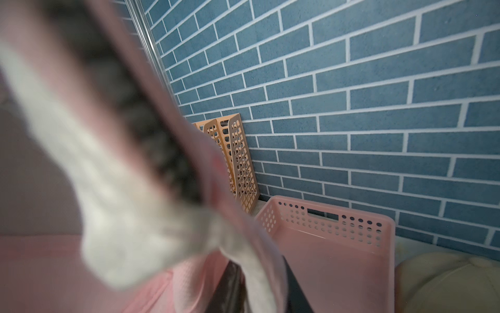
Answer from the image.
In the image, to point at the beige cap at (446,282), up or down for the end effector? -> Down
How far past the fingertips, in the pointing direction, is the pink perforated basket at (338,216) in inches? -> 9.2 inches
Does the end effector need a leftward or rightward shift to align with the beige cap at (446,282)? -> Right
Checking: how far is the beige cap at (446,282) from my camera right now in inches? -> 8.2 inches
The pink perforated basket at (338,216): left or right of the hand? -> Right
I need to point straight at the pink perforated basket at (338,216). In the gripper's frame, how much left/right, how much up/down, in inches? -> Right: 7.3 inches / down: 7.2 inches
